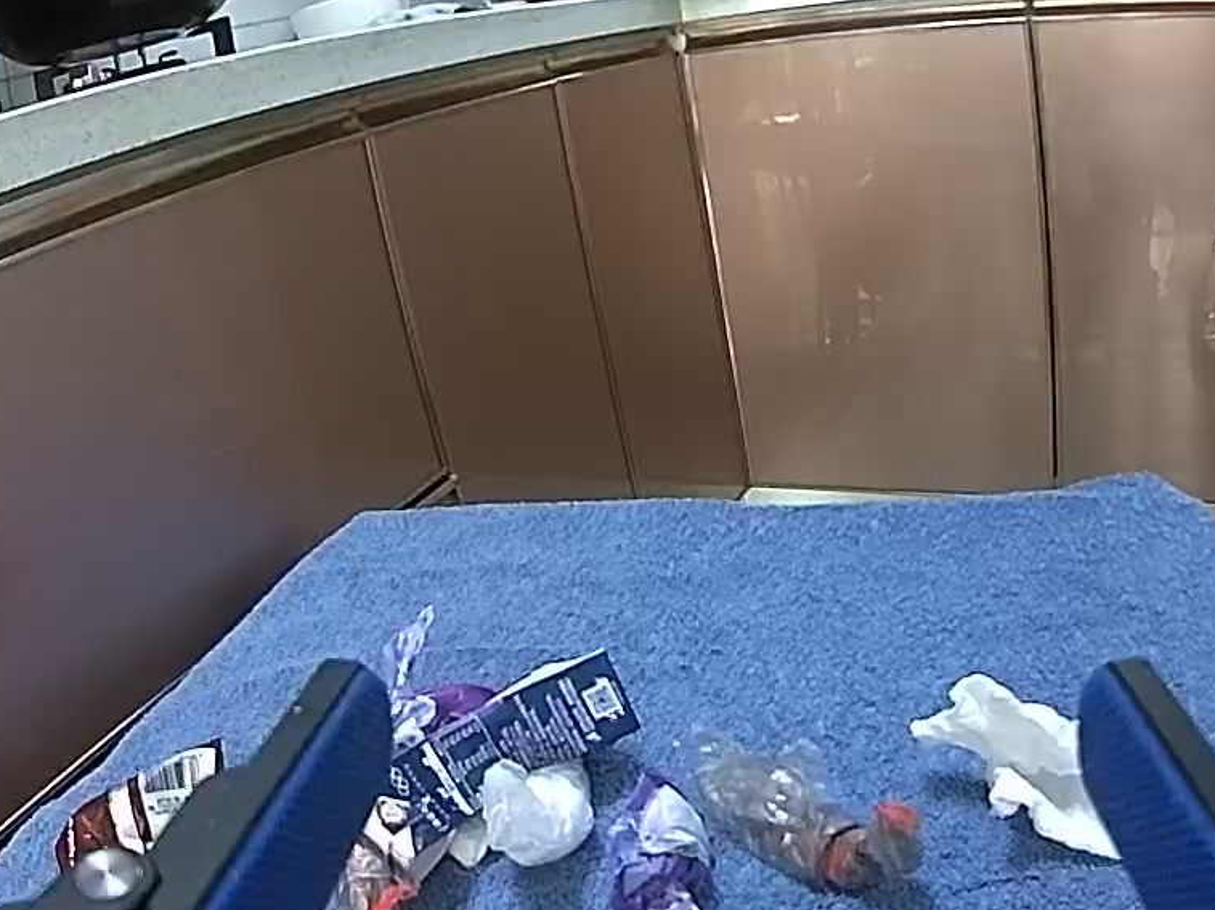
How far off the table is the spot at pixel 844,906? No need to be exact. 0 mm
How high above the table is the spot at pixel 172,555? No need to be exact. 39 mm
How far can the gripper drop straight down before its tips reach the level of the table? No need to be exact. 216 mm
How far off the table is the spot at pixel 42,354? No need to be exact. 198 mm
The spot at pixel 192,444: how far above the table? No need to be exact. 98 mm
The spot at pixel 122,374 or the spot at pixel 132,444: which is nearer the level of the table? the spot at pixel 132,444
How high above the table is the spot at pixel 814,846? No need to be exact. 16 mm
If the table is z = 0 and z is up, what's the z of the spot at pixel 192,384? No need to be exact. 134 mm
